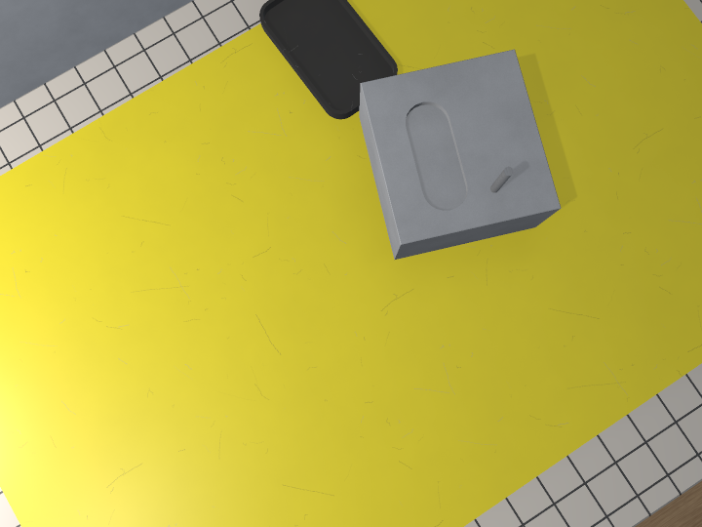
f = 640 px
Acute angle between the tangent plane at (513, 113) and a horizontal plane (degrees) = 0°
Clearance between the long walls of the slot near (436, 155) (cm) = 3 cm
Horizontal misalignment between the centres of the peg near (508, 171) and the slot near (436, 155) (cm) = 5 cm
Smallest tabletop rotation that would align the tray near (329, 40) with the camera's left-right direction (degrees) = 54°
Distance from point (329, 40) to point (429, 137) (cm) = 14 cm
